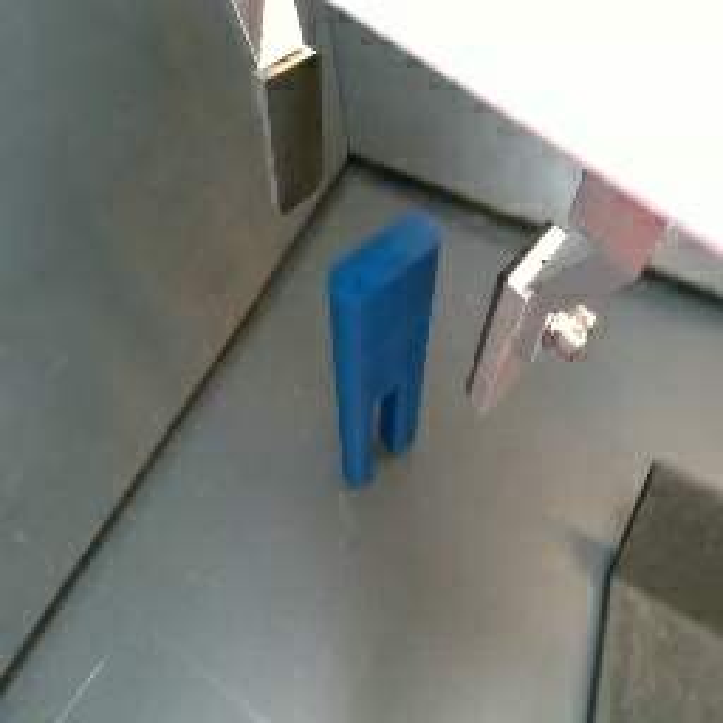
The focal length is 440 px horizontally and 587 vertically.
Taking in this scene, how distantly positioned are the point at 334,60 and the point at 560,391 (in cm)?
22.9

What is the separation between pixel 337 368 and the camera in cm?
15.9

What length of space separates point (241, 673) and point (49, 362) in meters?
0.13

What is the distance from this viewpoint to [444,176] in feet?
0.98

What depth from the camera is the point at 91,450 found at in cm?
19.8

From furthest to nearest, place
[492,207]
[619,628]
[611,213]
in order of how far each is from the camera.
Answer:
1. [492,207]
2. [619,628]
3. [611,213]

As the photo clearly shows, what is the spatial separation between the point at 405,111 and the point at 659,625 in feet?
0.85

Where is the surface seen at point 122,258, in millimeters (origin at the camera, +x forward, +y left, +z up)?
(213, 112, 39)

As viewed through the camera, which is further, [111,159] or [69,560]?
[111,159]

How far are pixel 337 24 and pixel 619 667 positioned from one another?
1.073 feet

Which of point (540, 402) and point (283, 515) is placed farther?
point (540, 402)

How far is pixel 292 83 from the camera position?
12.1 centimetres

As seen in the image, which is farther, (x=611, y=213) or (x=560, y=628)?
(x=560, y=628)

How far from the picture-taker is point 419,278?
0.15m

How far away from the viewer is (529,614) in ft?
0.61

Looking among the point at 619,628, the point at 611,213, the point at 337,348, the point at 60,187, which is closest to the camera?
the point at 611,213

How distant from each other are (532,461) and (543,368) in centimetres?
4.5

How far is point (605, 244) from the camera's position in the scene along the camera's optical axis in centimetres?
9.1

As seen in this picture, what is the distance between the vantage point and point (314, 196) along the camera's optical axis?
29.2 cm

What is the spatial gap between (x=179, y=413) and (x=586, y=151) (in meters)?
0.21

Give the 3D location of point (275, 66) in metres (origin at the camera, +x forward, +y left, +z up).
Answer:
(0.118, 0.021, 0.060)

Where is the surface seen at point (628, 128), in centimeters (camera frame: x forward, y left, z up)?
(6.5, -4.1, 2.6)

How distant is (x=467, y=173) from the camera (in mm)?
292
